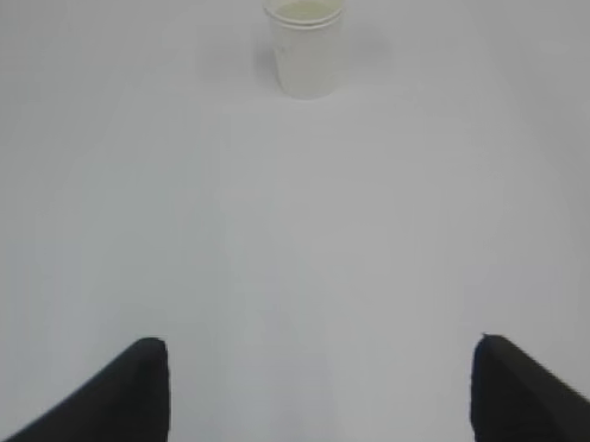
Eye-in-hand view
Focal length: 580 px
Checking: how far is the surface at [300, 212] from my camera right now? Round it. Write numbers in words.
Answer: Forty-six centimetres.
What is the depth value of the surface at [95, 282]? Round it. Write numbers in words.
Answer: Forty-two centimetres.
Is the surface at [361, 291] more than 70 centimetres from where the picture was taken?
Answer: No.
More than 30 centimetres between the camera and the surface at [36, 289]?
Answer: Yes.
